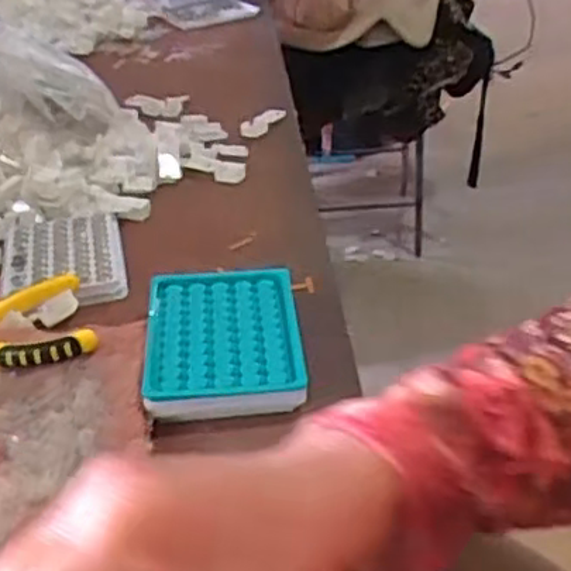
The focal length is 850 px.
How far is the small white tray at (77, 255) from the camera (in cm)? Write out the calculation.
Edge pixels: (1, 263), (125, 262)
Actual span ≈ 9.7 cm
Span in pixels = √((125 − 1)² + (263 − 262)²) = 124 px
Distance from the camera = focal length × actual span / span in pixels = 850 × 9.7 / 124 = 66.5 cm
